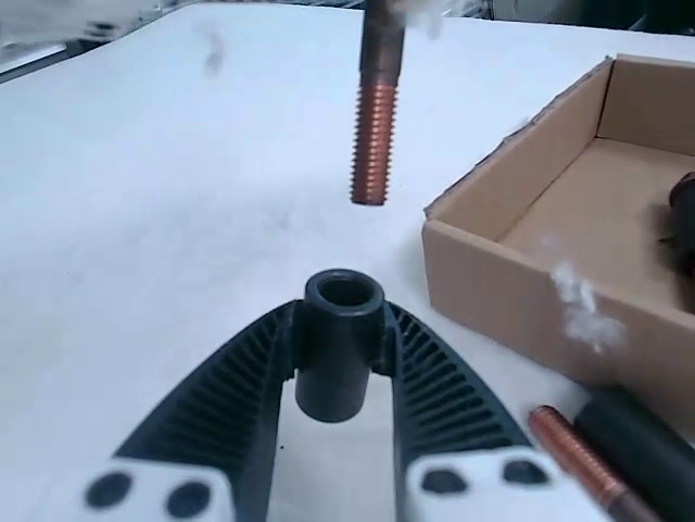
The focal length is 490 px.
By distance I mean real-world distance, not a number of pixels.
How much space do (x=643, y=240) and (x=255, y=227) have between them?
0.180 metres

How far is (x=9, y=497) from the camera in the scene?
0.506 feet

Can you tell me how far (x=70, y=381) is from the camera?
0.191m

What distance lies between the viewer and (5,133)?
0.447 metres

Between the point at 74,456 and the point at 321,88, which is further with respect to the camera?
the point at 321,88

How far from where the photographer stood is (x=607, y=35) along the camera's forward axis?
0.408 meters

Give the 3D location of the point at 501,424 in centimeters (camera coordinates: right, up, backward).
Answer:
(2.6, -3.0, -8.9)

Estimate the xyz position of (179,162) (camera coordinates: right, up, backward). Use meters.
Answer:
(-0.122, 0.067, -0.334)

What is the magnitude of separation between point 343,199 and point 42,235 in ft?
0.581

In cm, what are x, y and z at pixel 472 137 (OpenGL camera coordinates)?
(7.0, 7.6, -30.1)

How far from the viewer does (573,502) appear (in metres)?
0.072

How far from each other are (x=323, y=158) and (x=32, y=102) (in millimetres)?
388

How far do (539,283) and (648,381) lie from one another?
0.038 meters

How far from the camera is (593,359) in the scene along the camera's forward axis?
143 mm

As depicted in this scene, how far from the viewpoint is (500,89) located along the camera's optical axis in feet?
1.165

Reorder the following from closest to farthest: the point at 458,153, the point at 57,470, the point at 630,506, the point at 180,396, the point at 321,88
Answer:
the point at 180,396, the point at 630,506, the point at 57,470, the point at 458,153, the point at 321,88

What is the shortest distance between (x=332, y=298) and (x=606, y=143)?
20.4cm

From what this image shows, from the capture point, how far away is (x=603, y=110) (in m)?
0.251

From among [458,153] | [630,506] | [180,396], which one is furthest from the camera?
[458,153]

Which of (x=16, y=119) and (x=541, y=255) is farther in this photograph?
(x=16, y=119)

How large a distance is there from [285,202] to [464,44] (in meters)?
0.276

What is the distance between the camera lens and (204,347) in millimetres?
194

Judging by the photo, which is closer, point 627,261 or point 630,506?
point 630,506
